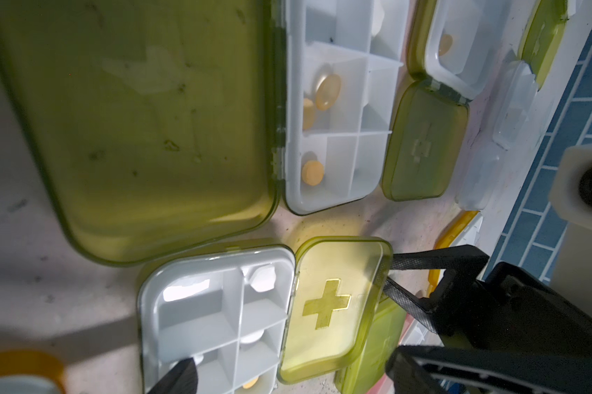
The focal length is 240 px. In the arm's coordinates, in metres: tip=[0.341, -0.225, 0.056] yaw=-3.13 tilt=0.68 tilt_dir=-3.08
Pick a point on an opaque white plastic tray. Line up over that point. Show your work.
Opaque white plastic tray: pixel (201, 308)
Spot straight below the gripper: (256, 312)
Error right in the image ≈ -0.023 m
Error up in the image ≈ 0.009 m
Image right, in the arm's axes = (cos(yaw), sin(yaw)) = (cos(-3.13), sin(-3.13)) = (-1.000, -0.012)
Image up, in the arm's axes = (-sin(yaw), cos(yaw)) = (0.012, -1.000)
Move = error right · image right + error up · image up = -0.023 · (-1.000, -0.012) + 0.009 · (0.012, -1.000) = (0.023, -0.009) m
Target = tip + move = (0.341, -0.225) + (0.023, -0.009) = (0.364, -0.234) m
Length of the move = √(0.023² + (-0.009)²) = 0.025 m
Lined up before moving (within 0.02 m)? 0.025 ≥ 0.02, so no
